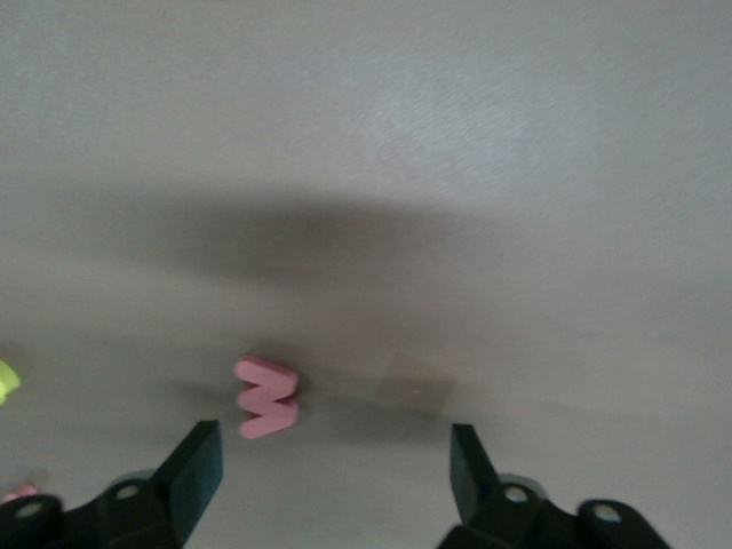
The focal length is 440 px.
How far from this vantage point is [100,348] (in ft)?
0.627

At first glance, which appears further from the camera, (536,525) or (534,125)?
(534,125)

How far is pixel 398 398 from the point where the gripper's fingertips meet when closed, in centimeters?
3.8

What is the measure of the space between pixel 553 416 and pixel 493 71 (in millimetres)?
145

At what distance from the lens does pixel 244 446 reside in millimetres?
199

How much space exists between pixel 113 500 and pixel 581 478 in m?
0.186

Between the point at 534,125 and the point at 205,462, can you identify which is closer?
the point at 205,462

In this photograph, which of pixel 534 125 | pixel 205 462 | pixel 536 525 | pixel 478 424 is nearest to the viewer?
pixel 536 525

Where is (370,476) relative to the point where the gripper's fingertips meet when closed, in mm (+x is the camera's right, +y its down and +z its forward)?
(11, 31, 37)

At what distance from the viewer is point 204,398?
19.5 centimetres

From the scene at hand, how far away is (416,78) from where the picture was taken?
166mm

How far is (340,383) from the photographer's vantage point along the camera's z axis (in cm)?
19.2

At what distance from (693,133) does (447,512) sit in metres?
0.189

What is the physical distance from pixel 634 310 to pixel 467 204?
8.3cm

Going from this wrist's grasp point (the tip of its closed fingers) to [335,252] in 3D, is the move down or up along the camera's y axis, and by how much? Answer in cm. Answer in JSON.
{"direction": "up", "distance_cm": 7.0}

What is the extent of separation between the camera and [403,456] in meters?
0.198

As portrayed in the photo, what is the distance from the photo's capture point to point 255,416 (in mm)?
191

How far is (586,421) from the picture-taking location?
19.2 cm

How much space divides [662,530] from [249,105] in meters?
0.259

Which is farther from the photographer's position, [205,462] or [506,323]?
[506,323]

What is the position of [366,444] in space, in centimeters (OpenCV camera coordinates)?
(-0.1, 7.5, 19.7)

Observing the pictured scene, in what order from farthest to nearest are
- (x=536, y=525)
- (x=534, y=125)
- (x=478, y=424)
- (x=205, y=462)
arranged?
(x=478, y=424) → (x=534, y=125) → (x=205, y=462) → (x=536, y=525)

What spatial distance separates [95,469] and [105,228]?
4.47 inches

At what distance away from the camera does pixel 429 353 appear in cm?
18.8

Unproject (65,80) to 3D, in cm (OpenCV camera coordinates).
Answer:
(-11.7, -7.5, 16.9)

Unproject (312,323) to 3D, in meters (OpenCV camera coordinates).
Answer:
(-0.024, 0.020, 0.186)

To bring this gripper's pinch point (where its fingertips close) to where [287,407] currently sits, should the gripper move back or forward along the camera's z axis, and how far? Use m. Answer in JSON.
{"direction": "forward", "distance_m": 0.024}
